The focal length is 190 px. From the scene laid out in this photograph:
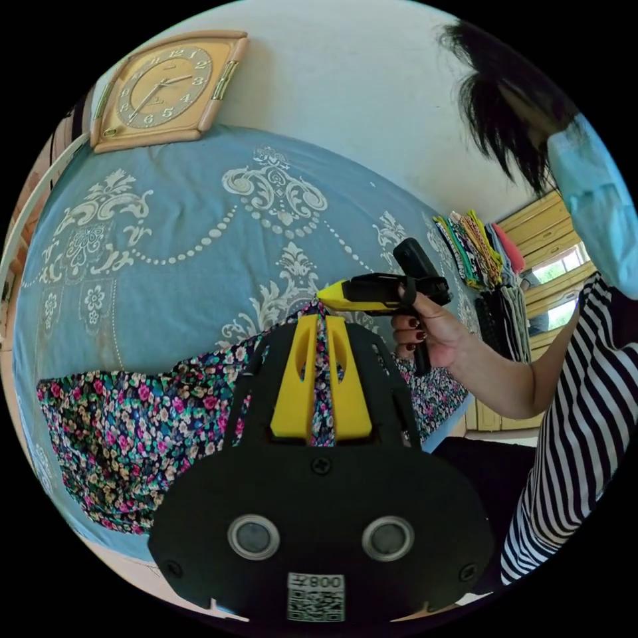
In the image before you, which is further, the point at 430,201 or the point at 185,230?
the point at 430,201

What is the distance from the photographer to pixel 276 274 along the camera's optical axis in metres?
0.35

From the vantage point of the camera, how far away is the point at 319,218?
0.45m

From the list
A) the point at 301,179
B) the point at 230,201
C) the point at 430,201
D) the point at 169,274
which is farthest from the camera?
the point at 430,201

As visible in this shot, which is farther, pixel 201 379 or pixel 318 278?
pixel 318 278

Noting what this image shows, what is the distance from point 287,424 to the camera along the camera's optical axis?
0.212 ft

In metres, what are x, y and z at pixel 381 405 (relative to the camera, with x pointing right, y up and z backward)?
(0.024, -0.033, -0.070)

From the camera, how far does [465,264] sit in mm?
871

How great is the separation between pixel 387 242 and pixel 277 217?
37.5 centimetres

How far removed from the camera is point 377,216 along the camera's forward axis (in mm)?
604

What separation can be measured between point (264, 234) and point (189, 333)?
247mm

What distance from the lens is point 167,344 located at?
225 mm

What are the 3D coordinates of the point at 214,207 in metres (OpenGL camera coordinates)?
(-0.240, 0.260, -0.320)

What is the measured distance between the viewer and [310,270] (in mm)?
388

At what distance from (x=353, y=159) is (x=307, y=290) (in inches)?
32.91

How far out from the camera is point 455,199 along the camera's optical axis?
92.1cm

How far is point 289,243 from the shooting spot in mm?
382

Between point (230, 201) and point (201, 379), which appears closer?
point (201, 379)

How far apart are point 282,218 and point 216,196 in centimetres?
17.3

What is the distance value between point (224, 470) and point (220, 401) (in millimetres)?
220

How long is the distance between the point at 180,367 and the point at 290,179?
56.1 centimetres

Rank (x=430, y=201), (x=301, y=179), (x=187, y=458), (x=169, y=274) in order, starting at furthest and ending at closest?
(x=430, y=201), (x=301, y=179), (x=169, y=274), (x=187, y=458)

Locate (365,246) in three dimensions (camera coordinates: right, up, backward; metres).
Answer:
(0.125, 0.226, -0.505)
